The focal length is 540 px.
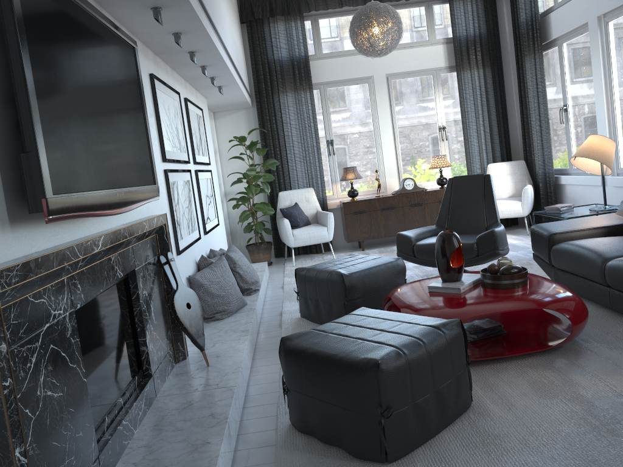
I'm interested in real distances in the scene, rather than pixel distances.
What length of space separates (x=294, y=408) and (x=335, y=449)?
9.7 inches

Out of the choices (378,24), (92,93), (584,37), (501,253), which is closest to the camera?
(92,93)

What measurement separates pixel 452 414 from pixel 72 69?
5.95 feet

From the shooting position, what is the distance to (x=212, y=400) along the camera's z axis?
224 centimetres

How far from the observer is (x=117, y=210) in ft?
6.26

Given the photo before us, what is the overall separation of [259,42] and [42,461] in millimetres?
5805

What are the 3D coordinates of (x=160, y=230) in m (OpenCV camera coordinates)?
(-0.76, 0.09, 2.72)

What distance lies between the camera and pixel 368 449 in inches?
74.0

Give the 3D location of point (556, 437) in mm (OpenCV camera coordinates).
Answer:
(862, 792, 1892)

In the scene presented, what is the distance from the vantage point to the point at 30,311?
1.38m

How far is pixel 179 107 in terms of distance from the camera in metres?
3.86

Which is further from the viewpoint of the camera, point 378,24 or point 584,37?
point 584,37

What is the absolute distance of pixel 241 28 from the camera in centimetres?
656

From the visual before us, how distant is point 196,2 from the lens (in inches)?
106

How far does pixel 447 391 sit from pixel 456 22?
5.55 metres

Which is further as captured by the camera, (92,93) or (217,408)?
(217,408)

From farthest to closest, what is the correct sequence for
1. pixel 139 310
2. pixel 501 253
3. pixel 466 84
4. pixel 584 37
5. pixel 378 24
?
pixel 466 84
pixel 584 37
pixel 378 24
pixel 501 253
pixel 139 310

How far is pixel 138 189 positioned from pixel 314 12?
16.6ft

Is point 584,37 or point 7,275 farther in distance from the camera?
point 584,37

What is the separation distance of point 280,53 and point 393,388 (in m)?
5.33

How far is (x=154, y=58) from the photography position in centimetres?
336

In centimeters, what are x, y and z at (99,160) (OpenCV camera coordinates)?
(-70, -17, 179)

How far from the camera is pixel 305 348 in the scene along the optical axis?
2.10 meters
